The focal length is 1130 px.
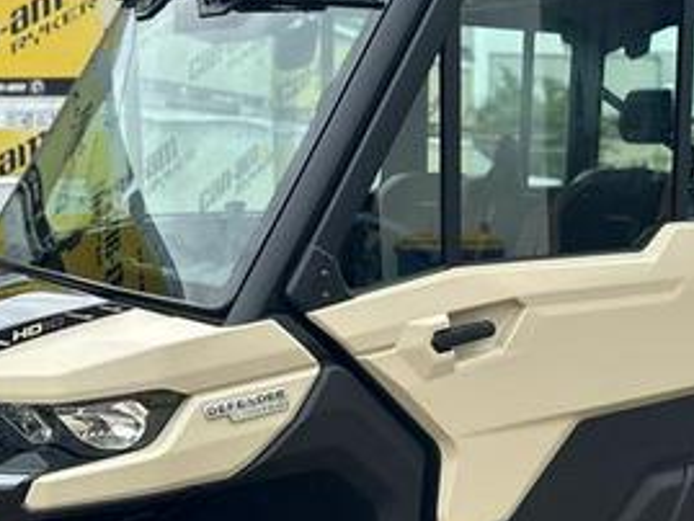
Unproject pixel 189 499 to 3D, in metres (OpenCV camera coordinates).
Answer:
(-0.32, 0.50, 2.39)

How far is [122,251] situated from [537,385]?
0.98 m

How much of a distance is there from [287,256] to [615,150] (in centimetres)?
94

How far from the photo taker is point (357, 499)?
2.40 meters

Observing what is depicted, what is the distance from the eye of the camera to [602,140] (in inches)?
107

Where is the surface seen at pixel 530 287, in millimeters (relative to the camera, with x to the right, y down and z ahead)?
(408, 60, 2485)

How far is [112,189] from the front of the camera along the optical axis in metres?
2.79

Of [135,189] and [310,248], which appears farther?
[135,189]

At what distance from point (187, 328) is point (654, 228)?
1195mm

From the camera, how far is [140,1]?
3067 mm

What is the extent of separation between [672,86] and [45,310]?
5.08 feet

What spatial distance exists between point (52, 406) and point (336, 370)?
1.77 feet

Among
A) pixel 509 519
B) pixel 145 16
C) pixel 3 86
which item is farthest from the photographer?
pixel 3 86

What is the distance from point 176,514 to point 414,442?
0.59 meters

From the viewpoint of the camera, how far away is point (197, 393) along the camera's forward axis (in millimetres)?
2154

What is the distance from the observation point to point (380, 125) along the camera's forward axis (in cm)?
234

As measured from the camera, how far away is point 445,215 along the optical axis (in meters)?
2.43

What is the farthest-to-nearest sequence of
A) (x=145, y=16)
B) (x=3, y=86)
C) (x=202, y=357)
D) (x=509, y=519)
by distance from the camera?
(x=3, y=86) → (x=145, y=16) → (x=509, y=519) → (x=202, y=357)

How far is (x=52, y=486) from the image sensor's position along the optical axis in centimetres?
207

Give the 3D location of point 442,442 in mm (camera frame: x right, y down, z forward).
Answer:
(208, 395, 2428)

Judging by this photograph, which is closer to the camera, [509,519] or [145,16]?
[509,519]

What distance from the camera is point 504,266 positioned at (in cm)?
248
